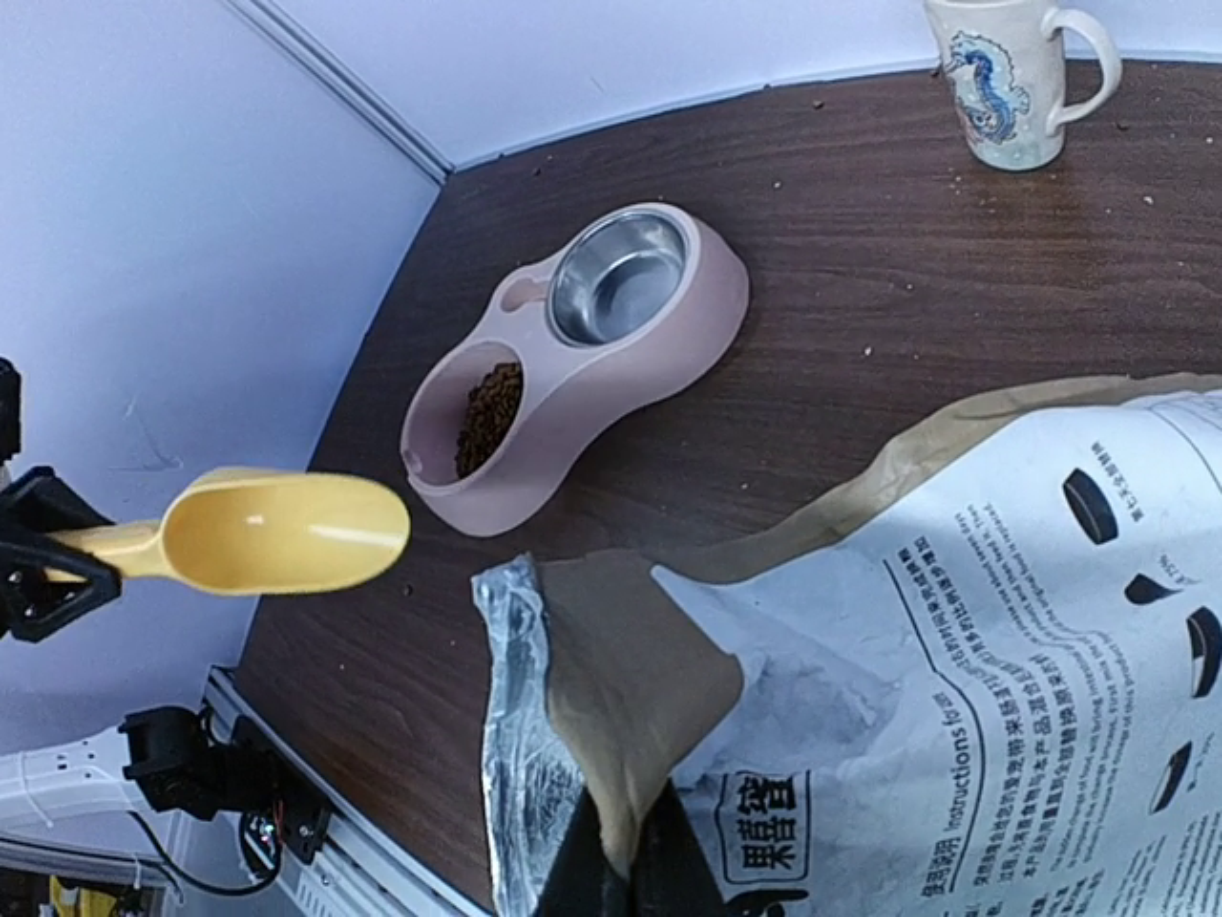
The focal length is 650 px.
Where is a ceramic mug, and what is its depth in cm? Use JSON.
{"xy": [1003, 46], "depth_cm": 27.1}
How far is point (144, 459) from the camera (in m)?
0.573
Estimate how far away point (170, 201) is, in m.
0.563
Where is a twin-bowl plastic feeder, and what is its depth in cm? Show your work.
Pixel: (596, 304)
Opposite edges: (412, 484), (714, 235)
Span in the image = √((714 − 412)² + (484 − 235)²) = 391 px
True span ≈ 28.6 cm
Distance = focal length × true span / span in the image = 650 × 28.6 / 391 = 47.5 cm
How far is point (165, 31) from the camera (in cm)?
50.4
